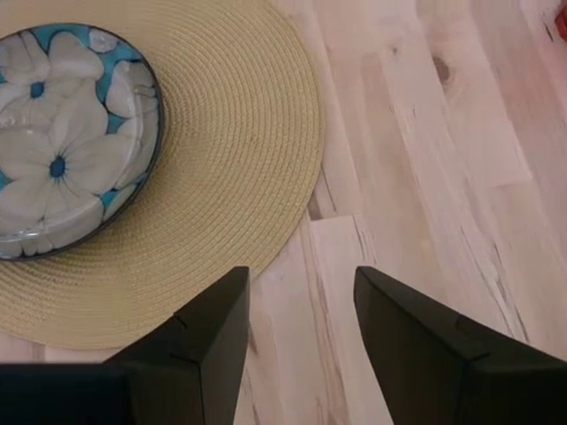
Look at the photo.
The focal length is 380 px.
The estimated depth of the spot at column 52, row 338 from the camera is 0.29 meters.
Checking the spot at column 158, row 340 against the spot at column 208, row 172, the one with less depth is the spot at column 158, row 340.
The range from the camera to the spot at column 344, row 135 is 0.32 meters.
